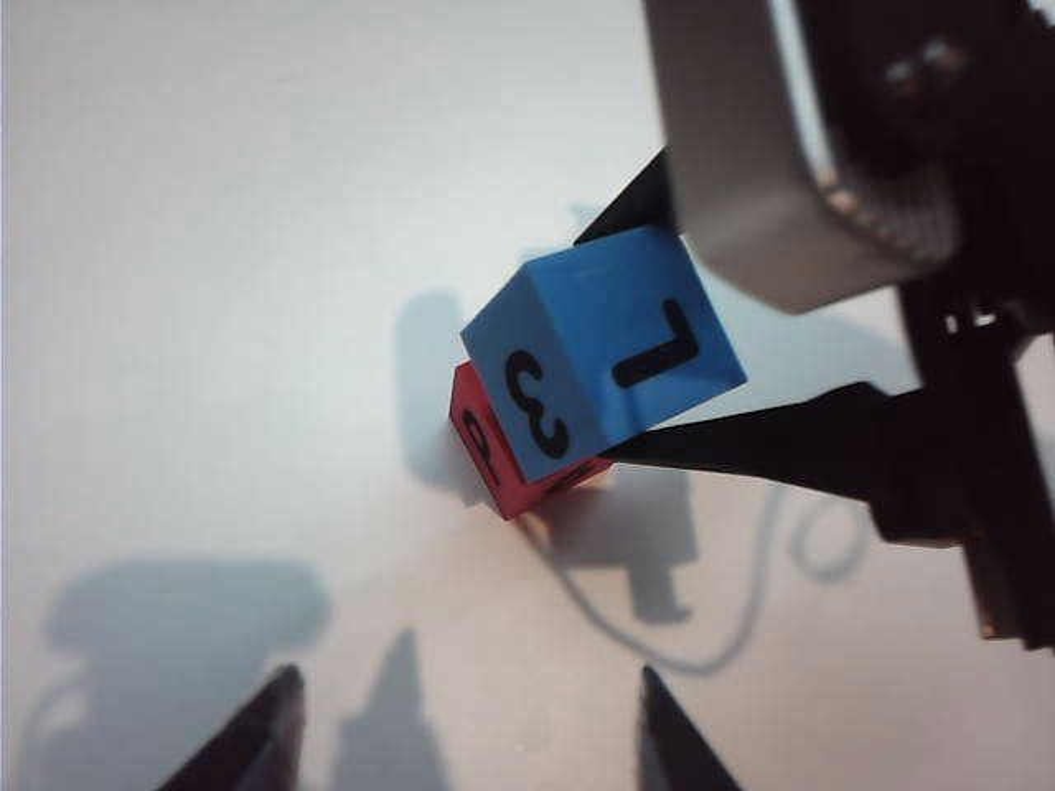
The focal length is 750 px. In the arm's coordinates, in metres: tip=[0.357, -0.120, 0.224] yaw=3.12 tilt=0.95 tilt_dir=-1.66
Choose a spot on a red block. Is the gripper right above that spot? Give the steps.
Red block: pixel (473, 419)
Where the gripper would land: (451, 733)
Error right in the picture ≈ 0.000 m
Error up in the picture ≈ 0.104 m
Picture right, in the arm's axes = (cos(yaw), sin(yaw)) = (cos(3.12), sin(3.12)) = (-1.000, 0.022)
Picture up, in the arm's axes = (-sin(yaw), cos(yaw)) = (-0.022, -1.000)
Move = error right × picture right + error up × picture up = 0.000 × (-1.000, 0.022) + 0.104 × (-0.022, -1.000) = (-0.002, -0.104) m
Target = tip + move = (0.357, -0.120) + (-0.002, -0.104) = (0.355, -0.224) m
Length of the move = √((-0.002)² + (-0.104)²) = 0.104 m
Lined up (within 0.02 m)? 0.104 ≥ 0.02, so no
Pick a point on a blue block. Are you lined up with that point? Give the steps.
Blue block: pixel (602, 338)
Where the gripper would land: (451, 733)
Error right in the picture ≈ 0.030 m
Error up in the picture ≈ 0.091 m
Picture right, in the arm's axes = (cos(yaw), sin(yaw)) = (cos(3.12), sin(3.12)) = (-1.000, 0.022)
Picture up, in the arm's axes = (-sin(yaw), cos(yaw)) = (-0.022, -1.000)
Move = error right × picture right + error up × picture up = 0.030 × (-1.000, 0.022) + 0.091 × (-0.022, -1.000) = (-0.032, -0.090) m
Target = tip + move = (0.357, -0.120) + (-0.032, -0.090) = (0.325, -0.210) m
Length of the move = √((-0.032)² + (-0.090)²) = 0.096 m
Lined up (within 0.02 m)? 0.096 ≥ 0.02, so no
